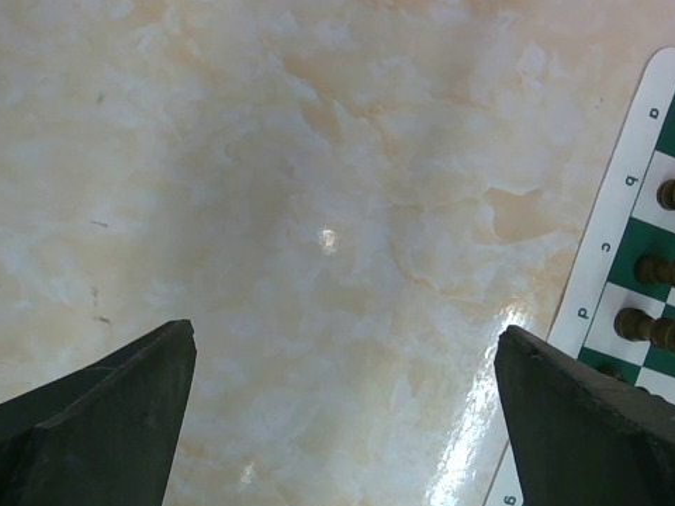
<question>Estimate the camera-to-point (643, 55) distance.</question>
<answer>Approximately 28.8 centimeters.</answer>
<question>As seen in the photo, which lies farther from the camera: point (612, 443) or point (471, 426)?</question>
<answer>Point (471, 426).</answer>
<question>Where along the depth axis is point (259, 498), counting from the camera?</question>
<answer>Approximately 28.5 centimeters.</answer>
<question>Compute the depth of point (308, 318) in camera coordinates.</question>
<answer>Approximately 28.2 centimeters.</answer>
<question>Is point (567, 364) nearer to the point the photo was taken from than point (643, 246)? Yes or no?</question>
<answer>Yes.</answer>
